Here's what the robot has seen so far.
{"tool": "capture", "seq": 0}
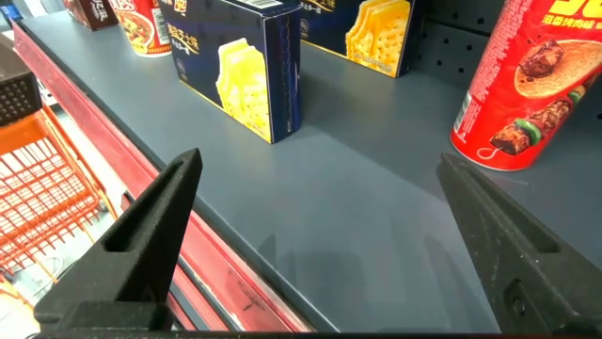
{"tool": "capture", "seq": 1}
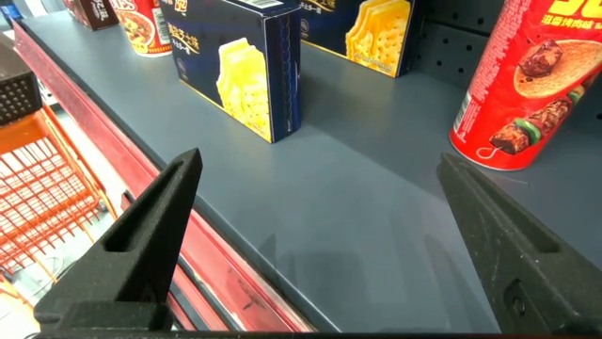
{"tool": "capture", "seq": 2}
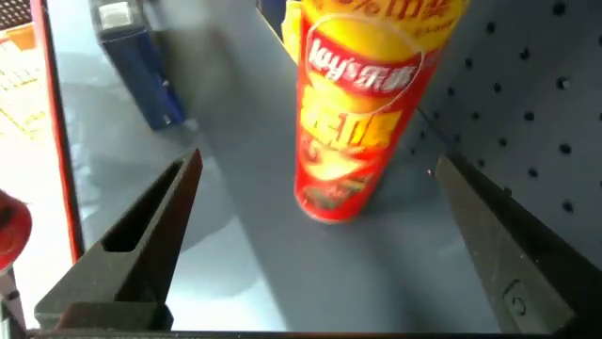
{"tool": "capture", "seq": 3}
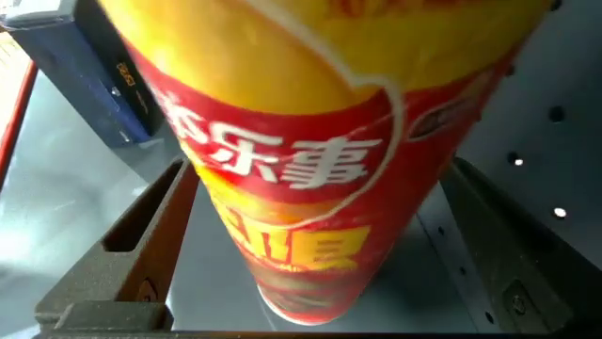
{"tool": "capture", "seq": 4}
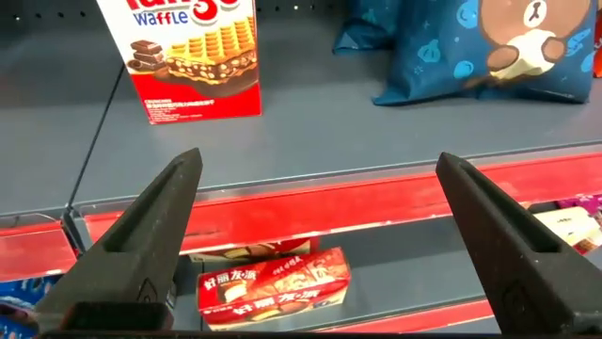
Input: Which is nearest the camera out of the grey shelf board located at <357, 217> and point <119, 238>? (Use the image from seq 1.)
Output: point <119, 238>
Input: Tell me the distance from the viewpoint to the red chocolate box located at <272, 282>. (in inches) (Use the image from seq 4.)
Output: 18.9
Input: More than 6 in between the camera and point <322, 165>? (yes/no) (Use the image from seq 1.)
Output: Yes
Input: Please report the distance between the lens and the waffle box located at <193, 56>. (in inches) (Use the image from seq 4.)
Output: 9.2
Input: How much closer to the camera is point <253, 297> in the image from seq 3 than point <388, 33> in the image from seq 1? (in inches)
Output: 6.1
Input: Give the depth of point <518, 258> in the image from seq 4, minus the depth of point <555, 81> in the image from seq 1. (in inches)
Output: -4.9
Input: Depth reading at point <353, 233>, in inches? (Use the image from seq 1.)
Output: 8.5
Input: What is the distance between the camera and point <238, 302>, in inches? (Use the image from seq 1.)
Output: 8.0
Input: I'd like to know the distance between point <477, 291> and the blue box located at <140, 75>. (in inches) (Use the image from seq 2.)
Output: 12.9
